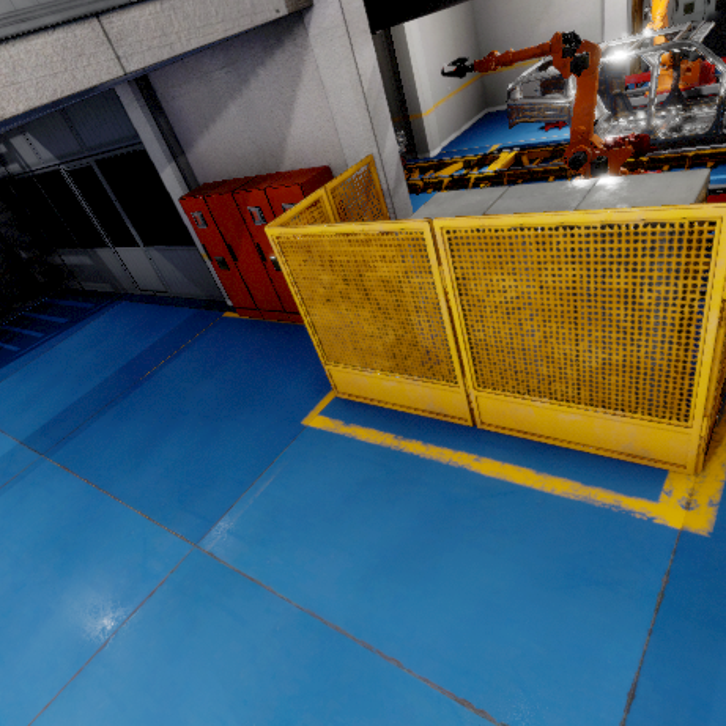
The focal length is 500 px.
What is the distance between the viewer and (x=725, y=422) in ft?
14.4

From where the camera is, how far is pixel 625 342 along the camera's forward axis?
3.77m

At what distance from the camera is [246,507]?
532 centimetres

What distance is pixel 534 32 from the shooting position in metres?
14.5

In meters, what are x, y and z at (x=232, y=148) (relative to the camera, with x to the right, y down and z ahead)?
(-1.94, -3.13, 7.88)

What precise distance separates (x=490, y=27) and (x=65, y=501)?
51.9 feet

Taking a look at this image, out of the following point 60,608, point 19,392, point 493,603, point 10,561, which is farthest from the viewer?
point 19,392

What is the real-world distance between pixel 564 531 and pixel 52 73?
5244 millimetres

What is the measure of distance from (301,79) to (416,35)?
26.6 feet

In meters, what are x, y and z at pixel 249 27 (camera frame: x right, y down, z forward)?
(-1.09, -3.19, 5.22)

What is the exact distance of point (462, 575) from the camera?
12.9ft

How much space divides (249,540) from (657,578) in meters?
3.58

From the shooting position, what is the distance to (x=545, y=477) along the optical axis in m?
4.48

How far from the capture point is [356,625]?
3.84 m

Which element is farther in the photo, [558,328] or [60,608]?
[60,608]

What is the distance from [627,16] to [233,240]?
1168 centimetres

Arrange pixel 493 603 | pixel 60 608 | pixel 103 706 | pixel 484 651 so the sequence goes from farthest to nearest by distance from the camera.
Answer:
pixel 60 608
pixel 103 706
pixel 493 603
pixel 484 651

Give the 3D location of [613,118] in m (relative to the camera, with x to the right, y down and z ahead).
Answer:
(4.97, -4.76, 10.50)

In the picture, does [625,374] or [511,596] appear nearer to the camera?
[511,596]

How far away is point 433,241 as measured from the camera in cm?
422

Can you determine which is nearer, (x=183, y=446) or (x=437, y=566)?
(x=437, y=566)

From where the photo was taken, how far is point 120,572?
16.7 feet

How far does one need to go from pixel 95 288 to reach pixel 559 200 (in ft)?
43.1
